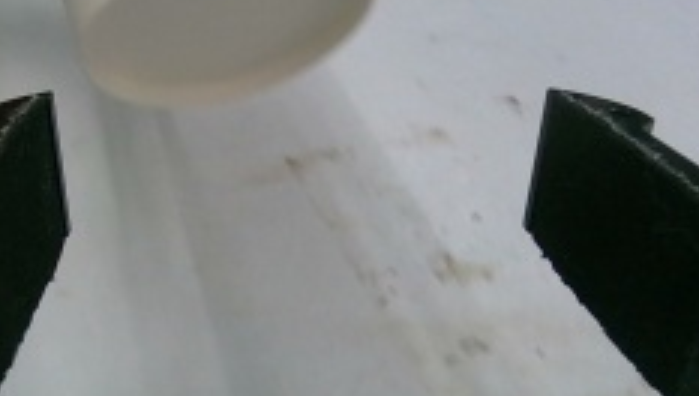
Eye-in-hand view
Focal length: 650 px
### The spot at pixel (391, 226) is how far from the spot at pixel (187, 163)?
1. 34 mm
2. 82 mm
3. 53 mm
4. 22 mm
2

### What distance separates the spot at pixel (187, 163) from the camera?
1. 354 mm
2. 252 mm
2

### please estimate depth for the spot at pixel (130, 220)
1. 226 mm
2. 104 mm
1

